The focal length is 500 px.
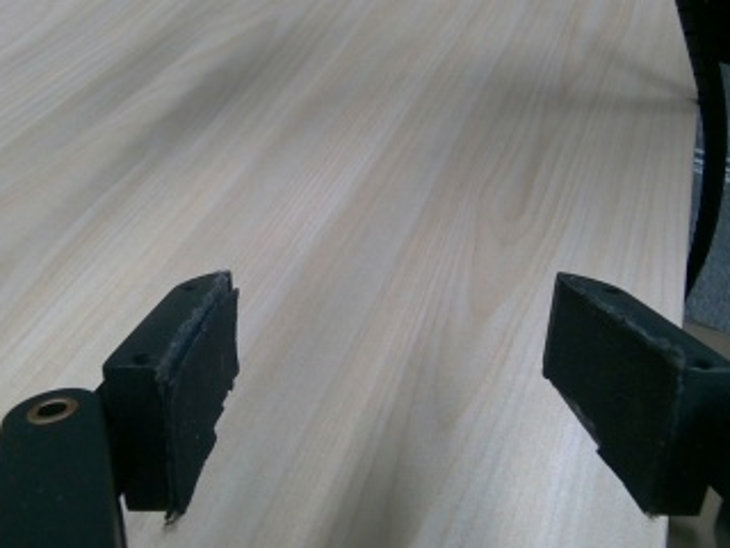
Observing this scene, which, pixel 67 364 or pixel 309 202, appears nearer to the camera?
pixel 67 364

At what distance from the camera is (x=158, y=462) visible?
69 millimetres

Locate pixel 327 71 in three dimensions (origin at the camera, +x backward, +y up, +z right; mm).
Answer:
(-260, 106, -20)

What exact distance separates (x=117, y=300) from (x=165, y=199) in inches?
1.97

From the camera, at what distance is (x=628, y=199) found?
0.22 metres

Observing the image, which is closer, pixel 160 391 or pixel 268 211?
pixel 160 391

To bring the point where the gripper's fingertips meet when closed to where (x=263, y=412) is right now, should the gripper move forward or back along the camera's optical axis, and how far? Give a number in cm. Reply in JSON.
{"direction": "forward", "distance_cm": 4.3}

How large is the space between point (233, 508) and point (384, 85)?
0.21 metres

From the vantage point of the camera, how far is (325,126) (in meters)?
0.24

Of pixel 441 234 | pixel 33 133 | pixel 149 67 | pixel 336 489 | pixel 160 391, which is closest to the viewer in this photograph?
pixel 160 391

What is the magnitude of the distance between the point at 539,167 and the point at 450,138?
4.3cm

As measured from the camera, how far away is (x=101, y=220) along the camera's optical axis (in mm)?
197

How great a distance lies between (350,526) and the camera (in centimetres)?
13.9

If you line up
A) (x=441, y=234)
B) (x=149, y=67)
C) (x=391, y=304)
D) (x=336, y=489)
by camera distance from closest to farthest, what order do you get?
(x=336, y=489)
(x=391, y=304)
(x=441, y=234)
(x=149, y=67)

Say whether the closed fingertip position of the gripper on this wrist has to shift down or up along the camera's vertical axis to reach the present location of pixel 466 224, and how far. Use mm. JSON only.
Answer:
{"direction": "up", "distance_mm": 28}

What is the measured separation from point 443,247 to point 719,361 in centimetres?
13.0

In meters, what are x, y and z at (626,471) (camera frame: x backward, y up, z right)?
(-0.080, -0.032, 0.042)

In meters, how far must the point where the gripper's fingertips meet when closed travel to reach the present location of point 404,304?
0.07

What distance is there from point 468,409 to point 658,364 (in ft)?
0.30

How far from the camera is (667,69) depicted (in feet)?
0.90

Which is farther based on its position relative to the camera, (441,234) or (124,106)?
(124,106)

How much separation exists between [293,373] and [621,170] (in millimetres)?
174

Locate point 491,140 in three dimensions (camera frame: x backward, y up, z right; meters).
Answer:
(-0.235, 0.063, 0.059)

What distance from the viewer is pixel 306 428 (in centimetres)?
15.4

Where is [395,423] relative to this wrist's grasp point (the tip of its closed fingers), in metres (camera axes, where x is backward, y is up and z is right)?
(-0.043, -0.040, 0.004)

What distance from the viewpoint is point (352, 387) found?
0.534 ft

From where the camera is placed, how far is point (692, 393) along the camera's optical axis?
6.9 cm
